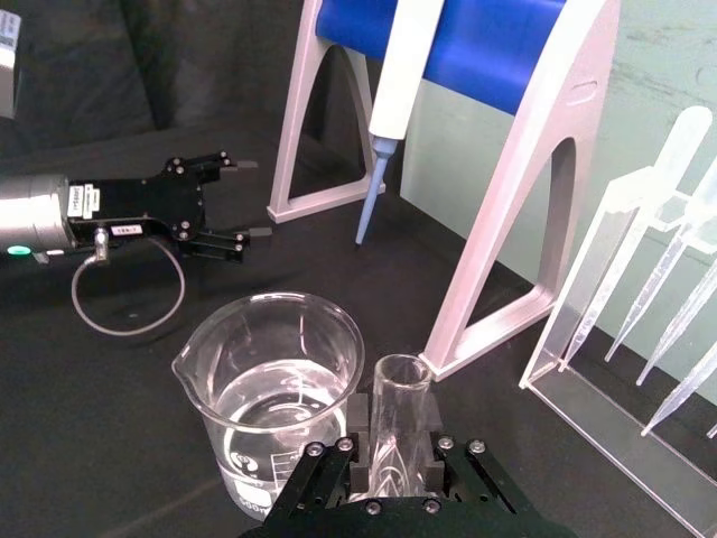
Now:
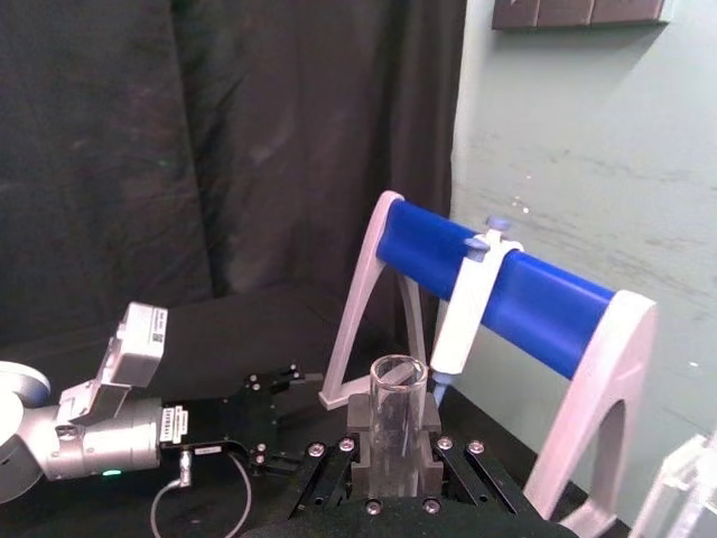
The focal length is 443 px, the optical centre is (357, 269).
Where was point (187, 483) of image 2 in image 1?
[103, 258]
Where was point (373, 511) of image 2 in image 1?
on the gripper
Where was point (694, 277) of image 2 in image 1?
[673, 73]
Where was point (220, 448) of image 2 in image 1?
[140, 229]
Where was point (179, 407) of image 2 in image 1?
[89, 185]
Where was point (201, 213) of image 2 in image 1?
[123, 19]
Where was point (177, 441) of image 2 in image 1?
[88, 216]
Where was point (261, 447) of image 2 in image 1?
[185, 225]
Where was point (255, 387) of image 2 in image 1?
[179, 170]
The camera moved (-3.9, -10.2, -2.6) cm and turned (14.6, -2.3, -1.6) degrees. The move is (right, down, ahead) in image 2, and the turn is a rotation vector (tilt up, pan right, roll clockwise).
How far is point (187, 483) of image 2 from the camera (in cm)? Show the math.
In image 1: (103, 258)
Lens distortion: small
Corrected for the turn = (103, 258) rotated by (-14.6, 2.3, 1.6) degrees = (119, 365)
Shift in y = 365 - 483 = -118 px
Pixels from centre = 365 - 269 = 96 px
Depth = (focal length * move down - pixels from centre * move ahead) / shift = (443 * (-10.2) - 96 * (-2.6)) / (-118) = (-4518.6 - (-249.6)) / (-118) = -4269 / (-118) = 36.2 cm
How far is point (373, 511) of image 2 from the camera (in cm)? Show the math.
In image 1: it moves with the camera, so can't triangulate
Depth by eye ≈ 10.1 cm
